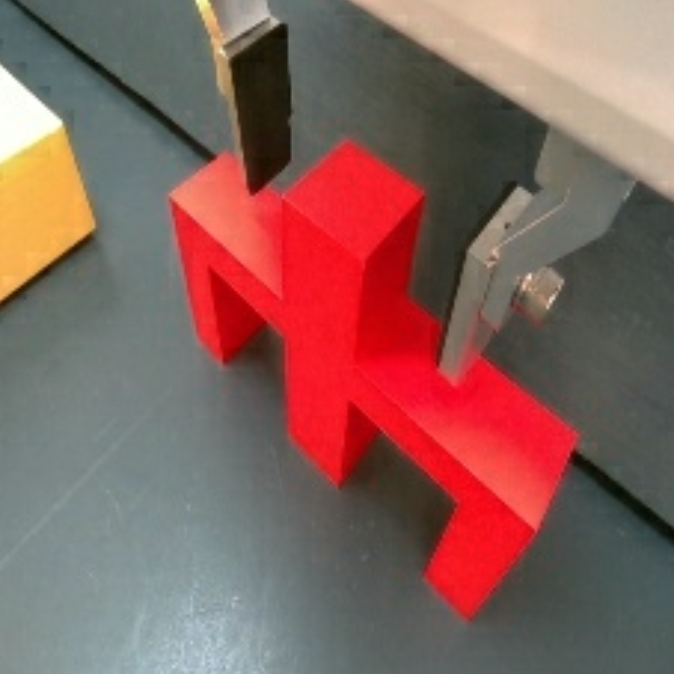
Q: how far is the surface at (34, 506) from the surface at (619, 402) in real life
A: 24.7 cm
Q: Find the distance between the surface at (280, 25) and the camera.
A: 14.5 cm
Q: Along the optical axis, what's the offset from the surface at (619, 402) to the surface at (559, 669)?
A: -2.8 cm
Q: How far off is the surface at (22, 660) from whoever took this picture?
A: 15.9 cm
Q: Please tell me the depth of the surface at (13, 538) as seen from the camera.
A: 17.9 cm
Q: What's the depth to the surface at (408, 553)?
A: 18.7 cm
